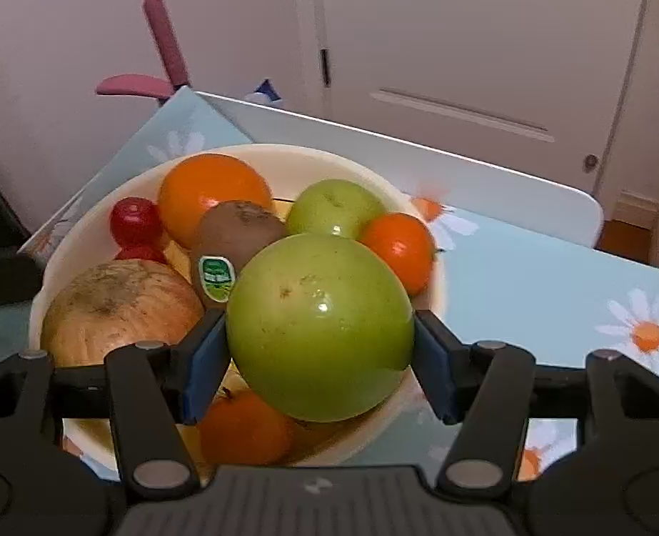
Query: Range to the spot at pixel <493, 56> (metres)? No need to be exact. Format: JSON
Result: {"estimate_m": 1.10}
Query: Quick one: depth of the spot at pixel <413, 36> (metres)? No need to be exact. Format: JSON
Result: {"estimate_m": 1.16}
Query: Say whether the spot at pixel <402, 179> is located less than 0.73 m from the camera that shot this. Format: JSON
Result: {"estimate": true}
